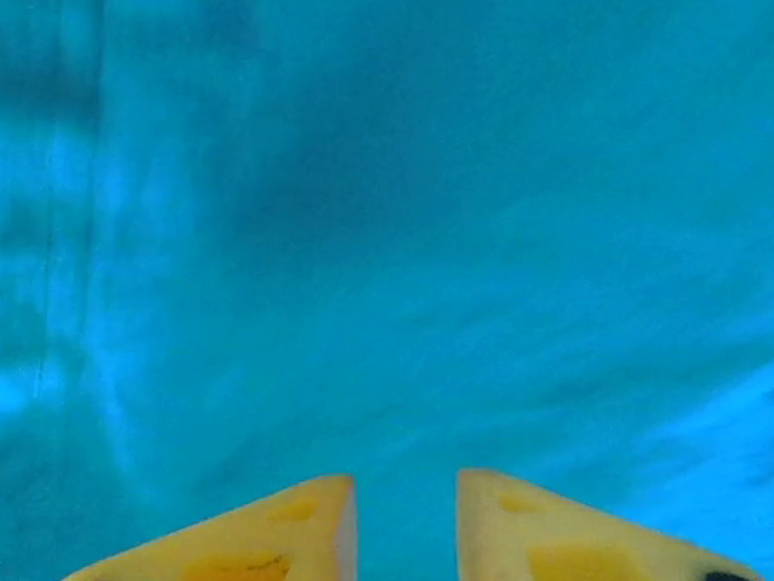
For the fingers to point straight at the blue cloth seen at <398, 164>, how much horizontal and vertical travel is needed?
0.1 cm to the left / 2.8 cm up

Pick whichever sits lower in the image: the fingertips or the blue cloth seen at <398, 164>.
the fingertips

